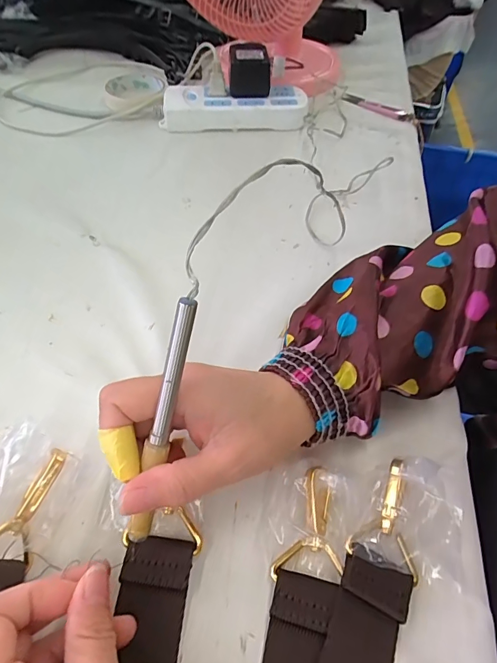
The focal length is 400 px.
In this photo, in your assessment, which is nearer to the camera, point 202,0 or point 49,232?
point 49,232

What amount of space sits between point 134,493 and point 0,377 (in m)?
0.17

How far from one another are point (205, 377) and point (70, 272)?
0.681ft

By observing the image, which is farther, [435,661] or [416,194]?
[416,194]

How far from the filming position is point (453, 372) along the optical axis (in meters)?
0.26

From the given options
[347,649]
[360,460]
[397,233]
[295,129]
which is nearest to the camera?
[347,649]

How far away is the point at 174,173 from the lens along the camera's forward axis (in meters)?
0.46

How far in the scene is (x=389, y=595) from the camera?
20.7 centimetres

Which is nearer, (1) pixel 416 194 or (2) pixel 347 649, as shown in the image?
(2) pixel 347 649

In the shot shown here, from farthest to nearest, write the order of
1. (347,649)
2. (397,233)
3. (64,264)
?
(397,233), (64,264), (347,649)

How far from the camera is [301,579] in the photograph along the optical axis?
216mm

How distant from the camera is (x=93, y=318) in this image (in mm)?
324

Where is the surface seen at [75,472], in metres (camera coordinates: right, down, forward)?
(-0.103, 0.084, 0.241)

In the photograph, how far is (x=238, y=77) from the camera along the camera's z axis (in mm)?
491

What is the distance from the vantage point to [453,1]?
0.94 metres

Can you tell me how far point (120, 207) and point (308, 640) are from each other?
1.234ft

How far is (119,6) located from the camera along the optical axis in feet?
2.13

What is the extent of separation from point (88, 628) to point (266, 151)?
51.1 centimetres

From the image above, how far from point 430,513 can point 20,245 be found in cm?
38.4

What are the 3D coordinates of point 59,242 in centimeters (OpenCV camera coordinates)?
(-17.3, -8.1, 36.6)

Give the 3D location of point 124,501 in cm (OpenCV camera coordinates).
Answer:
(-5.5, 7.5, 18.0)

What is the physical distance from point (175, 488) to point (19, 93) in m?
0.61

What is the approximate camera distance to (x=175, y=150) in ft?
1.60
